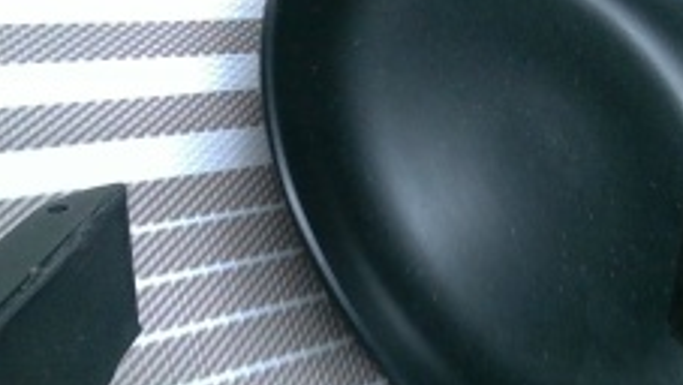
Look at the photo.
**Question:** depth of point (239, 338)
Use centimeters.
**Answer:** It's 15.4 cm away.

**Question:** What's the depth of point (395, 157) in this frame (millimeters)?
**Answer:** Depth: 186 mm.

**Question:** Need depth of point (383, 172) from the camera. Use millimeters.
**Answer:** 182 mm or so.

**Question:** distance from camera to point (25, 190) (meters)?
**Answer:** 0.144 m or so.

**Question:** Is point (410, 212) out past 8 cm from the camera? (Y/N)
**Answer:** Y.

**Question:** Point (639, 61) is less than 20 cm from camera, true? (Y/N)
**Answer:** N.

